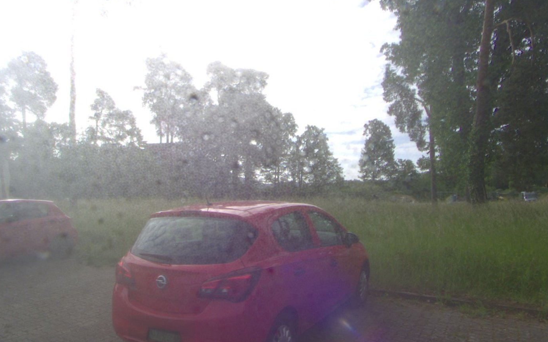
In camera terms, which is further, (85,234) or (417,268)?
(85,234)

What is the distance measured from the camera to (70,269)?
7834 mm

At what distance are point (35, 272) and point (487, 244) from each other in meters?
8.53

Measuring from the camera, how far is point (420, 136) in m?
45.1

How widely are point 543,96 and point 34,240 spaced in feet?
64.5

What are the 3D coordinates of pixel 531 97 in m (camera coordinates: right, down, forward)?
(10.48, -2.87, 17.21)

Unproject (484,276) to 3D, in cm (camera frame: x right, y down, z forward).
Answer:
(303, 147, 583)

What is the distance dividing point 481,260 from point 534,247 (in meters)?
1.11

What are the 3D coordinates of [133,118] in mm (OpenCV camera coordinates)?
(-26789, -9500, 72097)

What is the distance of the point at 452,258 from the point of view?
6.37m

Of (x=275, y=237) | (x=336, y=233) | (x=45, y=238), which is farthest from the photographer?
(x=45, y=238)

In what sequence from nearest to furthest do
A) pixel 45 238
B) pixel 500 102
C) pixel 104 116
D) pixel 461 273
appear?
pixel 461 273
pixel 45 238
pixel 500 102
pixel 104 116

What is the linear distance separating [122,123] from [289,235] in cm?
7387

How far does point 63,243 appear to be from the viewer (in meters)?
9.23

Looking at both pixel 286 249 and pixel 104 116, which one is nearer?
pixel 286 249

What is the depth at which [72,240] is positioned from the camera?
9476 millimetres

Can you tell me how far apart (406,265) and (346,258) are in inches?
94.5

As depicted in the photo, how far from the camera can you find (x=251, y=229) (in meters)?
3.17

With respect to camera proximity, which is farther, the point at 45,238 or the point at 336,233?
the point at 45,238

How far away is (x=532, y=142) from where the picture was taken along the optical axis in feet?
58.6

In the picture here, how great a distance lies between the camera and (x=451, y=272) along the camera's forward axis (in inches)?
233

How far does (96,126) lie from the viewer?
7468 centimetres

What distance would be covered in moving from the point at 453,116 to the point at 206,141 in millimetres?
51847
